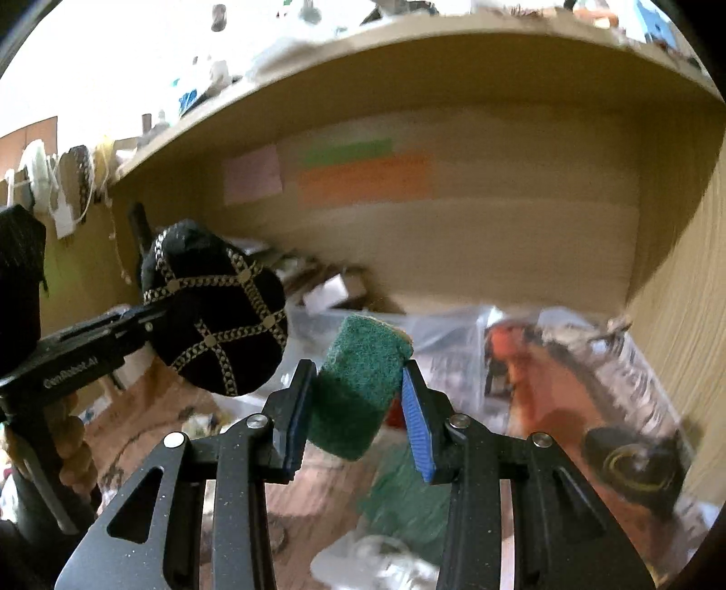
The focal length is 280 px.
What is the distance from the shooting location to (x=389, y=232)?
0.390 m

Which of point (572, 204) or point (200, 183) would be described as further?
point (200, 183)

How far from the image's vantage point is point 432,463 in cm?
6.4

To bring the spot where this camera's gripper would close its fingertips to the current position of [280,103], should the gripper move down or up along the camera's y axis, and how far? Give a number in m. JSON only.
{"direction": "up", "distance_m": 0.219}

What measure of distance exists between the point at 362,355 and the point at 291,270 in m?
0.309

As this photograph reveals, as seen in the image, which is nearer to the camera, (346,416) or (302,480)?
(346,416)

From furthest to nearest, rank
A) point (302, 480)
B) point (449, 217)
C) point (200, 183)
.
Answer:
point (200, 183) → point (449, 217) → point (302, 480)

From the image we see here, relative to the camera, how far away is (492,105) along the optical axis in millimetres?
251

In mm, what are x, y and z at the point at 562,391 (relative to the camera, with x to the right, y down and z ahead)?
(240, 105, 249)

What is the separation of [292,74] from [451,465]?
225 millimetres

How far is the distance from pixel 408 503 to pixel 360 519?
0.060 m

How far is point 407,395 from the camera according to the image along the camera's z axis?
0.102 meters

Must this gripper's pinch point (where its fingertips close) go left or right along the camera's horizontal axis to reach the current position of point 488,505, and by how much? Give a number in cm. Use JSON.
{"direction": "right", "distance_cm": 2.8}

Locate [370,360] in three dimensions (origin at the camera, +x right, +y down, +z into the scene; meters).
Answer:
(0.006, 0.024, 0.111)

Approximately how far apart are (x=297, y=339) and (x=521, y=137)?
0.406 m

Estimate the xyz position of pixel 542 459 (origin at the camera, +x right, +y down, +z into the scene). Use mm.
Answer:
(52, 44, 56)

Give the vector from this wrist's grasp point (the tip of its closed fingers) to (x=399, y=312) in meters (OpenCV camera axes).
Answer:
(0.067, -0.019, 0.314)

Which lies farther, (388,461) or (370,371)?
(388,461)

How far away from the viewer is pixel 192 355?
6.10 inches

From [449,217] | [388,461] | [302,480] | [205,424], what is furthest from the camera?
[449,217]

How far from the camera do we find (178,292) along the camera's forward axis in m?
0.145

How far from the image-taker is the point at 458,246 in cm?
35.9

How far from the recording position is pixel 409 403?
0.099 meters

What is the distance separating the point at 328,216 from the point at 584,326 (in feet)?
1.402

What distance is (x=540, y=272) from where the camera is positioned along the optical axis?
0.323 m

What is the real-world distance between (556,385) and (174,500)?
360 millimetres

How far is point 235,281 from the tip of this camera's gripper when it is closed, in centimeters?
9.8
